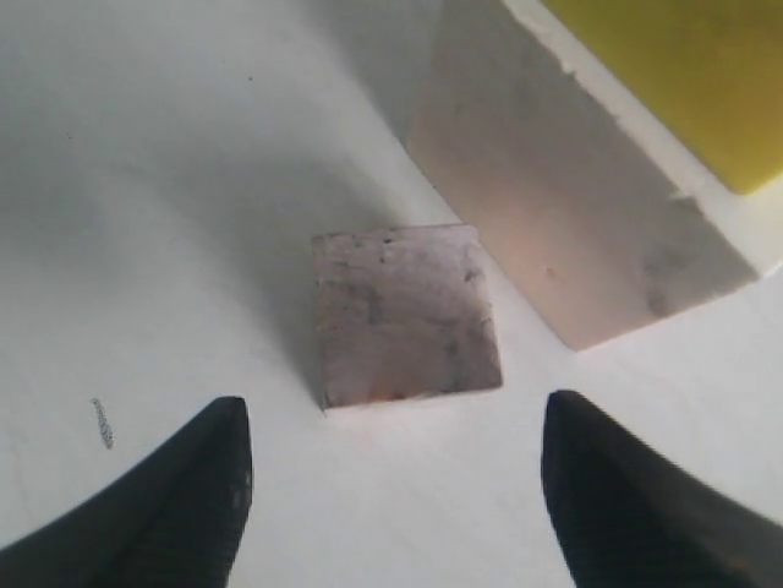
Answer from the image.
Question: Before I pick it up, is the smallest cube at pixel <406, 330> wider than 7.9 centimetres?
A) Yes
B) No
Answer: B) No

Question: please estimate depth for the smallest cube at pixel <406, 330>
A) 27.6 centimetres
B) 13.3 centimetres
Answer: B) 13.3 centimetres

